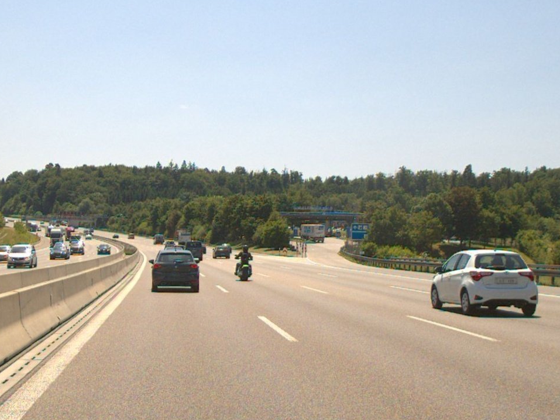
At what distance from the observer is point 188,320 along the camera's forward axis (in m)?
21.4

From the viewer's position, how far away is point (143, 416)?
8866mm

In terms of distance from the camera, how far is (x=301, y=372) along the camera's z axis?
40.7 ft

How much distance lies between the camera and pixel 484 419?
357 inches

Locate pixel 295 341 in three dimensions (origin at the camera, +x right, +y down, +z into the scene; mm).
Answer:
(260, 2202, 16541)

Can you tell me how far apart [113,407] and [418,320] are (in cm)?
1384

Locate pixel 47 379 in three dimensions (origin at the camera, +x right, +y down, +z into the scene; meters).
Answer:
(-2.83, 1.97, 11.25)

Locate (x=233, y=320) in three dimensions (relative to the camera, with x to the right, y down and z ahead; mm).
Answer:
(-1059, 2420, 21592)

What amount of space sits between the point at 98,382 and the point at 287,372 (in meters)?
2.62

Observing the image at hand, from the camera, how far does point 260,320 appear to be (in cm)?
2149

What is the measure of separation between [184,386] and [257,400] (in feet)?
4.09

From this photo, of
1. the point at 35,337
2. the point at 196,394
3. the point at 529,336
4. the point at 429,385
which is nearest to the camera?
the point at 196,394

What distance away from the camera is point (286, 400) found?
394 inches

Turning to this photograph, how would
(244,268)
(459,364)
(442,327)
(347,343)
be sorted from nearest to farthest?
1. (459,364)
2. (347,343)
3. (442,327)
4. (244,268)

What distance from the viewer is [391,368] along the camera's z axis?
1289 cm

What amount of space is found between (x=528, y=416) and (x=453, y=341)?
7.58m

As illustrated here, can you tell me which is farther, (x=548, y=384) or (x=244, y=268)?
(x=244, y=268)

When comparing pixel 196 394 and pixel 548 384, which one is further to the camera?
pixel 548 384

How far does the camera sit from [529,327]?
19.8 metres

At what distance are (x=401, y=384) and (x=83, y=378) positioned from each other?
12.7 feet

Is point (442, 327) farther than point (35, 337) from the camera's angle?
Yes

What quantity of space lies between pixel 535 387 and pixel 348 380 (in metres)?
2.16

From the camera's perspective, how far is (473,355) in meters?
14.7
